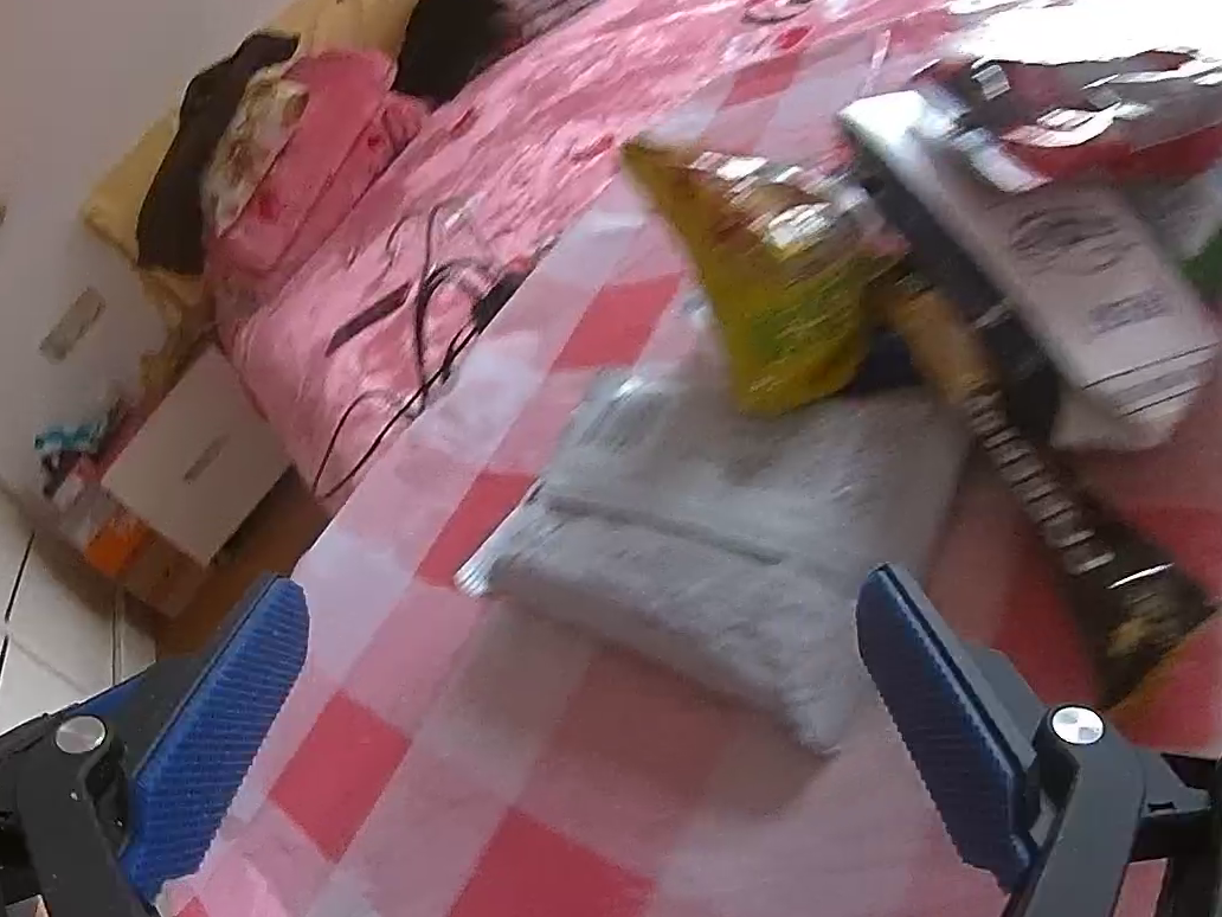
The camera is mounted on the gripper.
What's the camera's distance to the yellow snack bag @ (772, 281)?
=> That's 209 mm.
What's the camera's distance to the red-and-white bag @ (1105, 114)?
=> That's 146 mm.
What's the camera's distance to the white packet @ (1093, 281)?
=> That's 140 mm.
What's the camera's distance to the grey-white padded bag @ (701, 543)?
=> That's 184 mm.
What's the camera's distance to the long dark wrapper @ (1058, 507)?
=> That's 128 mm.
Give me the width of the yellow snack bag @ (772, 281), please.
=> 50 mm
